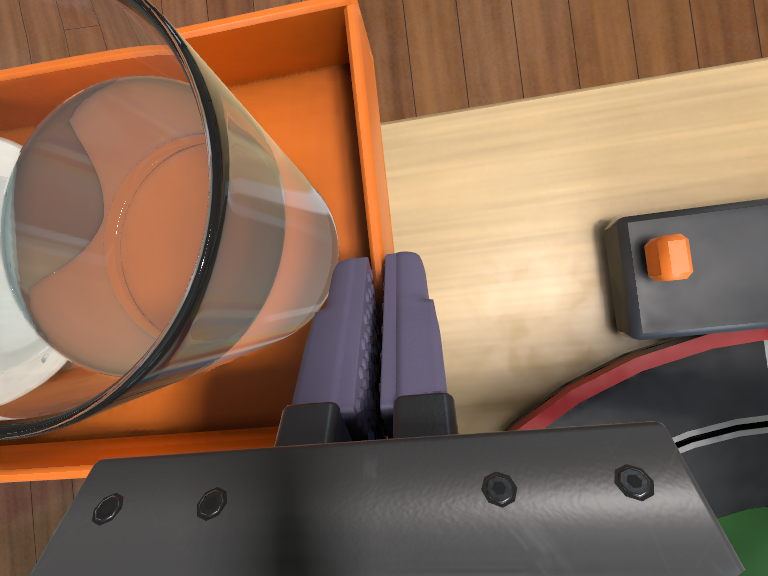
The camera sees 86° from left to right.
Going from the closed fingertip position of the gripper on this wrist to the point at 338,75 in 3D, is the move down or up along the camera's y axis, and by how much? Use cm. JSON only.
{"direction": "up", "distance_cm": 8.5}

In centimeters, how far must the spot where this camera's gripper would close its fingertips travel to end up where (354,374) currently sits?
4.7

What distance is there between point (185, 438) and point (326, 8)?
153 mm

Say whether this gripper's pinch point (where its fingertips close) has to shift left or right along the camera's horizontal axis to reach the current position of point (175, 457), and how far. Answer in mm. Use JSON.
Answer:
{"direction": "left", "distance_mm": 37}

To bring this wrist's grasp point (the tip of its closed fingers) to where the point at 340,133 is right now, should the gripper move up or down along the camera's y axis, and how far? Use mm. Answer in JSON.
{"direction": "up", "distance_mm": 62}

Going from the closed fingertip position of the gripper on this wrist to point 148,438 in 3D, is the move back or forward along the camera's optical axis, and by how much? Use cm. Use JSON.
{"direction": "forward", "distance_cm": 2.4}

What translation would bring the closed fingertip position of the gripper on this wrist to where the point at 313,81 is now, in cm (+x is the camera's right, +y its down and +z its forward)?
(-2.8, -8.3, 2.4)

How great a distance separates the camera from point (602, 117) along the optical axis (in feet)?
1.02

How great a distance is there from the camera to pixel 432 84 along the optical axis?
1.05 metres

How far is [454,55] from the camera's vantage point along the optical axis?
104.7 centimetres

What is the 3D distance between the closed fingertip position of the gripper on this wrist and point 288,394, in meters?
0.06

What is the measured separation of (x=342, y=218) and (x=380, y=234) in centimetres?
3.7

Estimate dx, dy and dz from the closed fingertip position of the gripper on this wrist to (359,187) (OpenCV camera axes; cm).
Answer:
(-1.0, -4.2, 2.1)

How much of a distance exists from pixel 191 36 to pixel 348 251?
0.278ft

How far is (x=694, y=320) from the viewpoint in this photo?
26.9 cm

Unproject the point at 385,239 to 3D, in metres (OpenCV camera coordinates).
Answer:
(0.000, -0.015, 0.128)

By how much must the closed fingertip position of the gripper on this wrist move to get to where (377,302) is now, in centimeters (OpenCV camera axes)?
(-0.3, 0.0, -1.2)

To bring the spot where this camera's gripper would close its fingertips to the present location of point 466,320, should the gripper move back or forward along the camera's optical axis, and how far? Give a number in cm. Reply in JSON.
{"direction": "forward", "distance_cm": 18.9}

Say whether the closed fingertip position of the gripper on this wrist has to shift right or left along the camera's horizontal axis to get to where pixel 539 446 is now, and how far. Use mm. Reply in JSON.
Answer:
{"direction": "right", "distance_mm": 22}

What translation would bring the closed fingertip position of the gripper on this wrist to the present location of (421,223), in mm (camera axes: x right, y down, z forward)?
(29, -56, 195)
